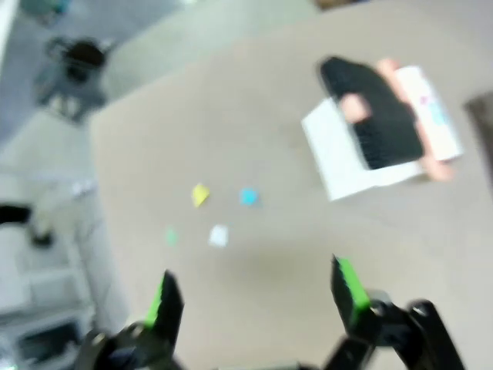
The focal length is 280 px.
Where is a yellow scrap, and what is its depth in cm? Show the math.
Pixel: (199, 194)
Edges: (192, 201), (207, 187)
Size in the image = sqrt((207 - 192)**2 + (201 - 187)**2) = 21 px
Real size ~ 2.7 cm
Distance = focal length * real size / size in the image = 280 * 2.7 / 21 = 36.0 cm
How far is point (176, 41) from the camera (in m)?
1.342
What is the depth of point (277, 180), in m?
0.334
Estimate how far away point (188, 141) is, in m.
0.368
